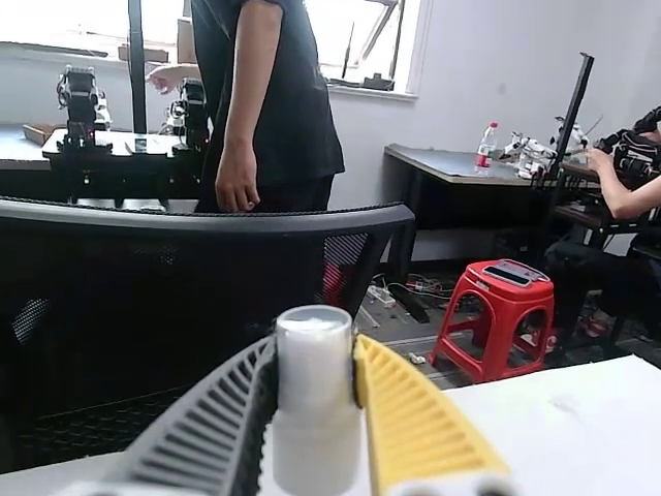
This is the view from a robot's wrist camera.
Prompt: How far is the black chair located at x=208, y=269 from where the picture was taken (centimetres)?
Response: 47 centimetres.

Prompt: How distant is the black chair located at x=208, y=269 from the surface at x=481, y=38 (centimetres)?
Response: 197 centimetres.

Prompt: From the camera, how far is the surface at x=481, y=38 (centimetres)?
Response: 203 centimetres.

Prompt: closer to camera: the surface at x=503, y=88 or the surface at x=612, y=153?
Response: The surface at x=612, y=153.

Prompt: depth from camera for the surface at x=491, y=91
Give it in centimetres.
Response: 213 centimetres.

